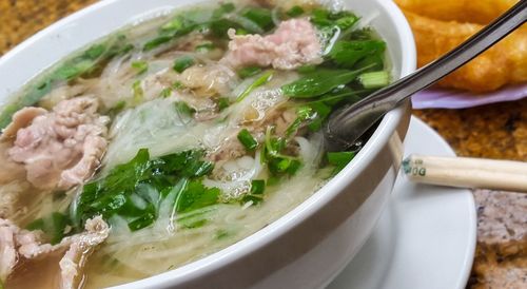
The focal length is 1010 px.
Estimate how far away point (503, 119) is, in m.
0.551
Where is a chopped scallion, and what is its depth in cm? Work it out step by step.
Pixel: (374, 79)
Endpoints: (358, 80), (389, 78)
Size in pixels = sqrt((389 - 358)^2 + (80 - 78)^2) = 31 px
Real size ≈ 1.4 cm
Depth = focal length * real size / size in pixels = 1010 * 1.4 / 31 = 45.6 cm
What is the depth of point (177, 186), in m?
0.423
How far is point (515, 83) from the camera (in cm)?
55.1
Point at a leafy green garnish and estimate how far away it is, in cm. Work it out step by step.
Pixel: (144, 188)
Endpoints: (73, 208), (213, 167)
Size in pixels = sqrt((213 - 73)^2 + (208 - 167)^2) = 146 px
Real size ≈ 6.2 cm
Depth = focal length * real size / size in pixels = 1010 * 6.2 / 146 = 42.9 cm
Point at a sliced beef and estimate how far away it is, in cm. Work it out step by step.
Pixel: (61, 143)
Endpoints: (25, 170), (105, 116)
Size in pixels = sqrt((105 - 25)^2 + (170 - 116)^2) = 97 px
Real size ≈ 4.5 cm
Depth = focal length * real size / size in pixels = 1010 * 4.5 / 97 = 46.9 cm
